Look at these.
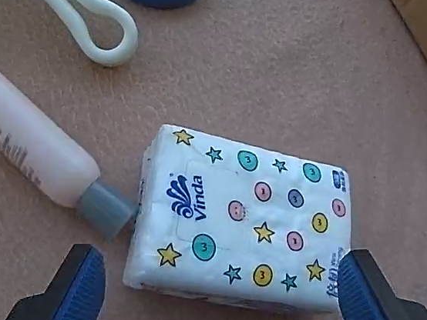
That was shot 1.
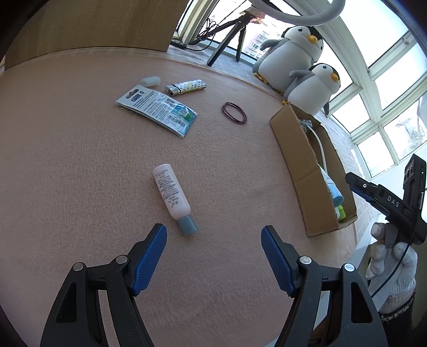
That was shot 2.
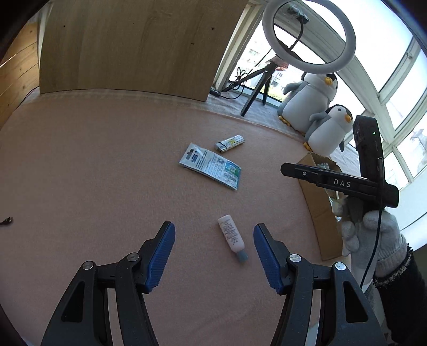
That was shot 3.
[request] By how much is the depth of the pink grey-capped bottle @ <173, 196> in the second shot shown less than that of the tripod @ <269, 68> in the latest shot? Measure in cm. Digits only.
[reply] 23.6
